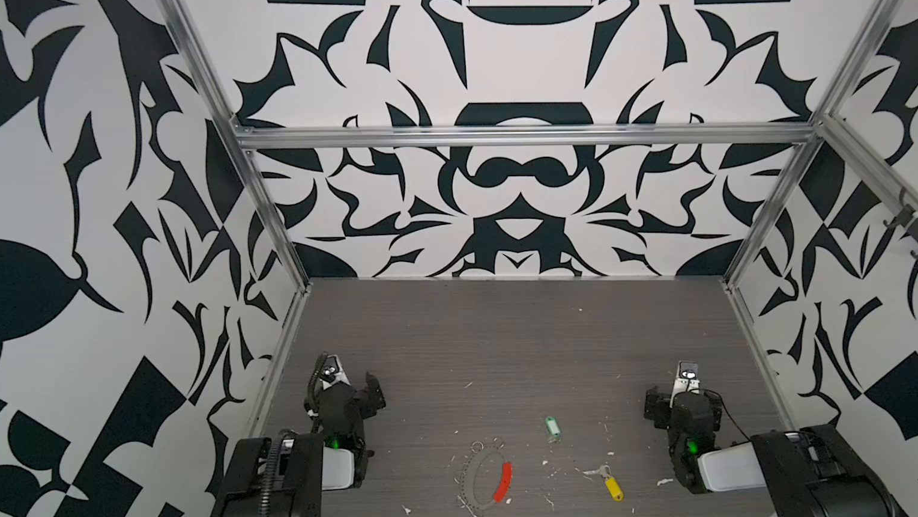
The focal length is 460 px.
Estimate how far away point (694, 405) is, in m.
0.743
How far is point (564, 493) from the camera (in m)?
0.881
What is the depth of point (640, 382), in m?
1.027
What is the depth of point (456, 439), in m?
0.942
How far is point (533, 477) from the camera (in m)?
0.893
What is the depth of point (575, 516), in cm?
84.9
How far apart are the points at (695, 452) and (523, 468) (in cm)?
32.2
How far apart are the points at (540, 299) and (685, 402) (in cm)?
59.6
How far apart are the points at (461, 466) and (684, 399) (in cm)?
43.9
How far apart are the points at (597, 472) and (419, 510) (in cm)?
35.1
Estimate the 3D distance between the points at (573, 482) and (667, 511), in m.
0.178
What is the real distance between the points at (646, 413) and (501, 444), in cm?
30.2
